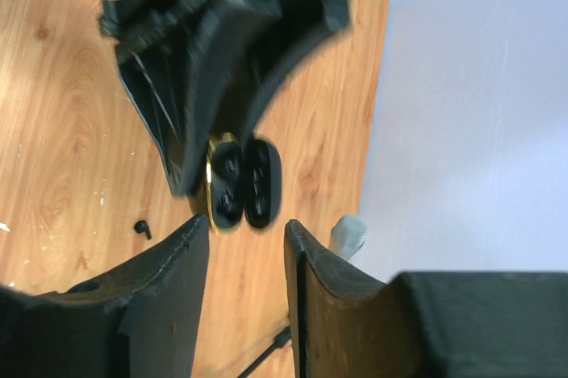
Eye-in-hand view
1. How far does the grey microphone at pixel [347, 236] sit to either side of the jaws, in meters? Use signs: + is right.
+0.127
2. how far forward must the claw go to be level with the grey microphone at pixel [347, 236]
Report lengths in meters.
0.169
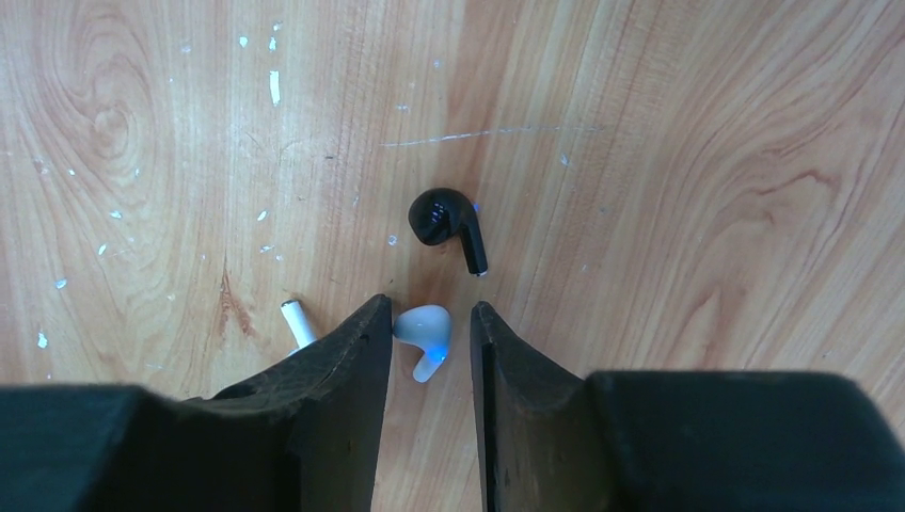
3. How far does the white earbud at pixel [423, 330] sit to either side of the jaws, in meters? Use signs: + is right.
-0.002
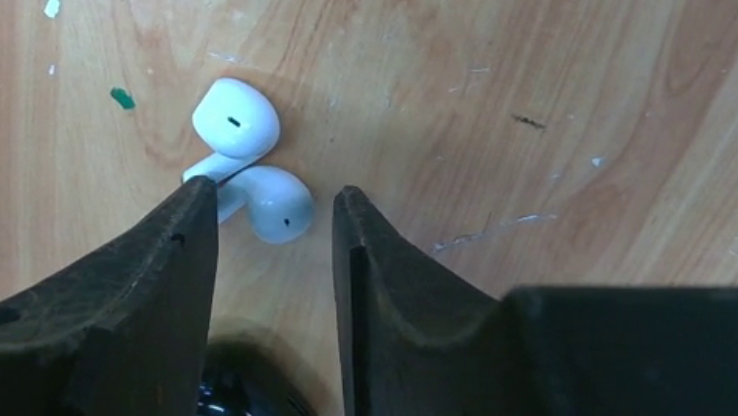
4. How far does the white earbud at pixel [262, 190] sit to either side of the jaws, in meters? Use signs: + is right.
-0.002
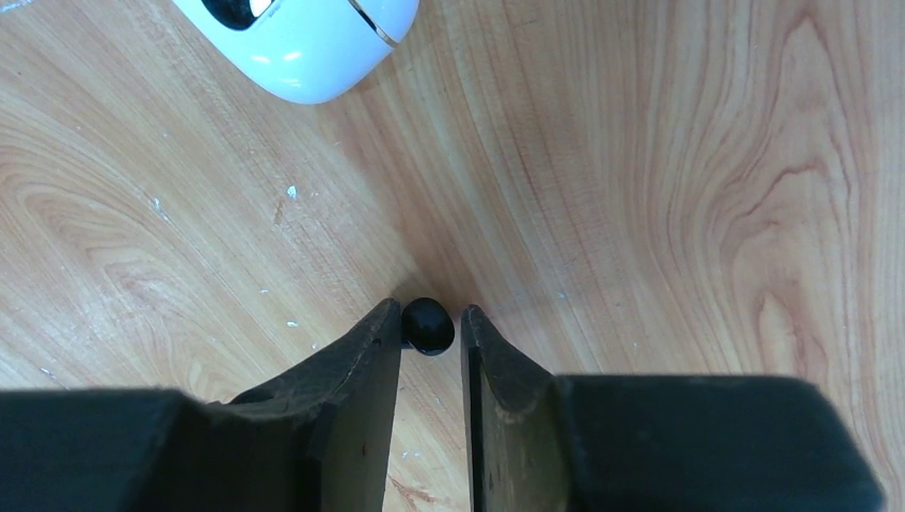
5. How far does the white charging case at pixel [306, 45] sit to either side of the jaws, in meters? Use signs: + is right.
-0.023
